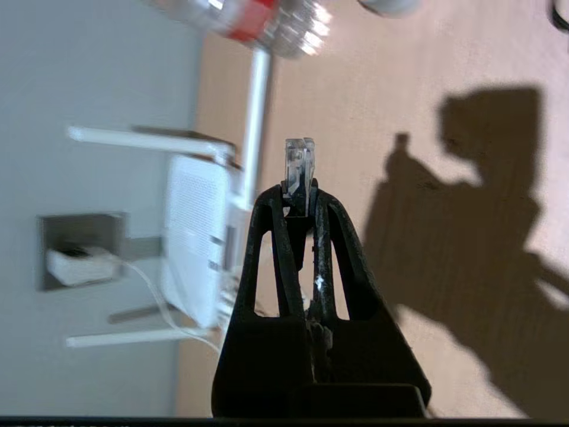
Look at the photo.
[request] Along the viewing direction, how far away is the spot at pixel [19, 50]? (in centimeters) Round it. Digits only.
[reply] 37
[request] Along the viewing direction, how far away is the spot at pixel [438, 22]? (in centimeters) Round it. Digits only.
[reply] 31
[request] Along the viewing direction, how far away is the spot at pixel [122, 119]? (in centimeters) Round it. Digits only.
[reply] 47
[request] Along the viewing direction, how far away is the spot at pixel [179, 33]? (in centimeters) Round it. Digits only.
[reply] 50
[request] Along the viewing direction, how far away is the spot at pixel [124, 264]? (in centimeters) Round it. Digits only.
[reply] 51
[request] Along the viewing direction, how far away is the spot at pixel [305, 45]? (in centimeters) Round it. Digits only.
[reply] 39
